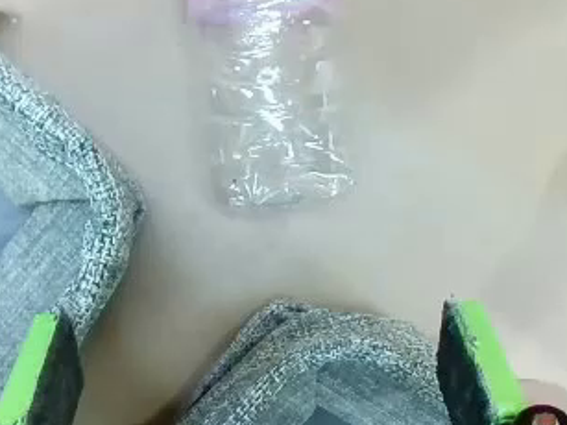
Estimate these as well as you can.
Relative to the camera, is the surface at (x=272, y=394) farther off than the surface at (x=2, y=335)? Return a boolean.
false

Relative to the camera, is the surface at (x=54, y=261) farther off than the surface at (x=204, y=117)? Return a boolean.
false

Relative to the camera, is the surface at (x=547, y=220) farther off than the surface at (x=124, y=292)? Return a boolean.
true

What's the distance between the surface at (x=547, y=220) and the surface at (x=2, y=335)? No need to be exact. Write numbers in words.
twenty-three centimetres

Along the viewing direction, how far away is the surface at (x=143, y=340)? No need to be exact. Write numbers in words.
twenty-five centimetres

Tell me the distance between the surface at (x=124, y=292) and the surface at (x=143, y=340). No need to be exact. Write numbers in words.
two centimetres

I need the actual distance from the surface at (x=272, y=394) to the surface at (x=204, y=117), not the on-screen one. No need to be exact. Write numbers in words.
twelve centimetres

